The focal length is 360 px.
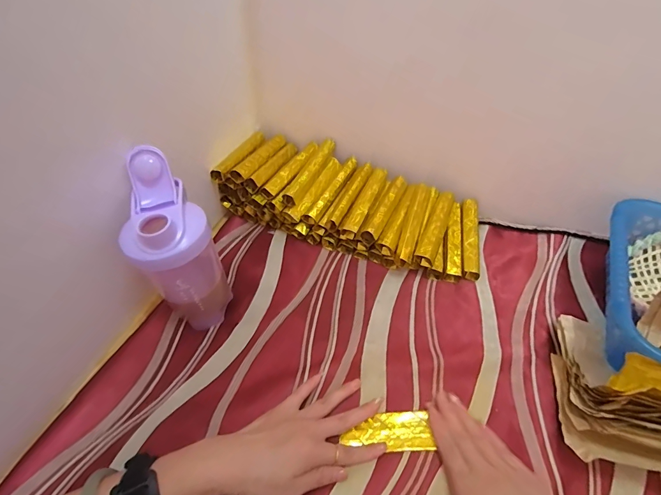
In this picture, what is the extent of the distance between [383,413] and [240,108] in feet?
1.60

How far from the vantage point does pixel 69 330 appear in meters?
0.38

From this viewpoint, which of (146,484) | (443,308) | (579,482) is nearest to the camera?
(146,484)

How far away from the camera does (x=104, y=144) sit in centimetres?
41.5

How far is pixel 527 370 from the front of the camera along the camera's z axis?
1.298 ft

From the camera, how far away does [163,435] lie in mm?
374

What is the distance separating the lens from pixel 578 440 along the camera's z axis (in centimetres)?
33.9

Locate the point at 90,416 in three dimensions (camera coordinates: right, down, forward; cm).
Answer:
(-25.7, 18.1, 38.5)

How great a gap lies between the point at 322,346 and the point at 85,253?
0.29 metres

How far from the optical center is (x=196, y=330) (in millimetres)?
451

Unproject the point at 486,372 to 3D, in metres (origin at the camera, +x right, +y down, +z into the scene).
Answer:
(0.173, 0.139, 0.399)

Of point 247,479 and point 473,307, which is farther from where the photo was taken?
point 473,307

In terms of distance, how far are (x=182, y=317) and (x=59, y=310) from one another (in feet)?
0.44

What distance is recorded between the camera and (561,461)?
1.103ft

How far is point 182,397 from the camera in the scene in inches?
15.83

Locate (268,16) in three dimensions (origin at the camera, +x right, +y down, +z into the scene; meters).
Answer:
(-0.086, -0.325, 0.504)

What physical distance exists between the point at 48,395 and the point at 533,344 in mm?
527

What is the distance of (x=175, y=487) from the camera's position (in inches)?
11.69

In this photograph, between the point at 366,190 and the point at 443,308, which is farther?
the point at 366,190

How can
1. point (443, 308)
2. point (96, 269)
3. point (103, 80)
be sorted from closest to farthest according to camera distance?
1. point (103, 80)
2. point (96, 269)
3. point (443, 308)

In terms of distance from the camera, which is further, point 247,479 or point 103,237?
point 103,237

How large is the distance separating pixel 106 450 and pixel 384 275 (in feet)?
1.22

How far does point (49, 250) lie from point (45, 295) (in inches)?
1.72
